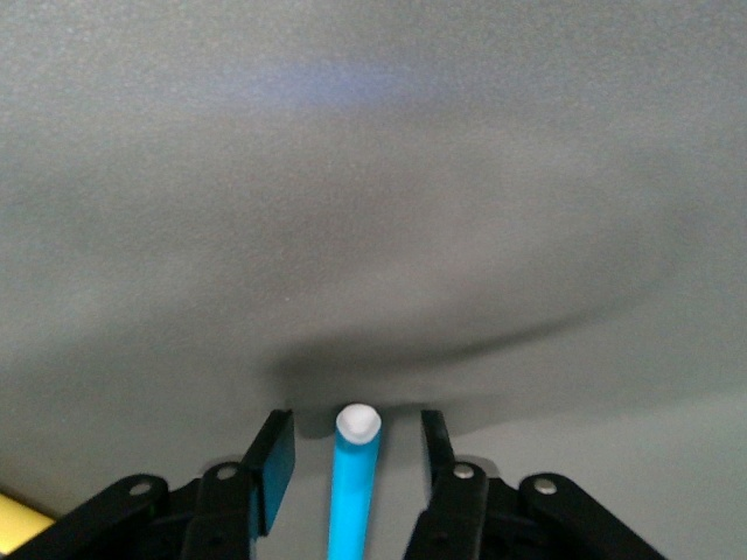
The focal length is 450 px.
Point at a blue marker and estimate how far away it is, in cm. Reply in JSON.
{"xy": [358, 422], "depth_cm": 15.0}
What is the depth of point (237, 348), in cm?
13.9
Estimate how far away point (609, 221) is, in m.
0.120
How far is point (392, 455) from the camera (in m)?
0.168
